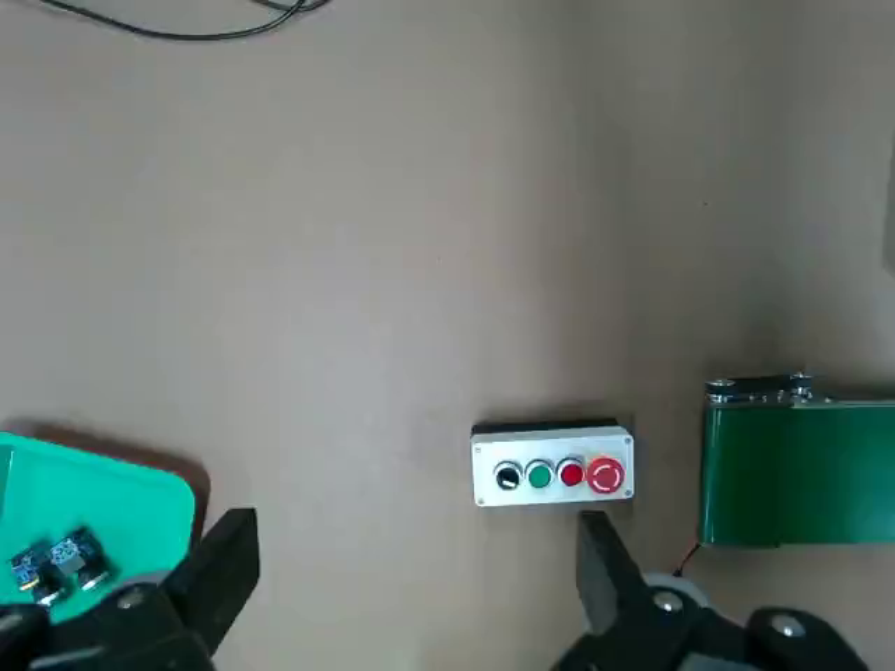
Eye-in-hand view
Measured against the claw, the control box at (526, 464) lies right.
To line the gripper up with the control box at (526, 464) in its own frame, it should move 3 in right and 5 in down.
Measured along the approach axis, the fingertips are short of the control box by 16 in.
